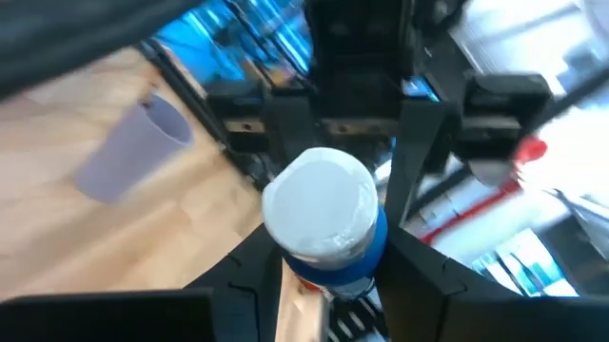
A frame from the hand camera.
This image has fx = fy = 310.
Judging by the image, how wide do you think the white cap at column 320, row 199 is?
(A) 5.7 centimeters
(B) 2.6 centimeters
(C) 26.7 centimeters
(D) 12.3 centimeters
B
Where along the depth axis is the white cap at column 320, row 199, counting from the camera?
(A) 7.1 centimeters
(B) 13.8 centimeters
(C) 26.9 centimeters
A
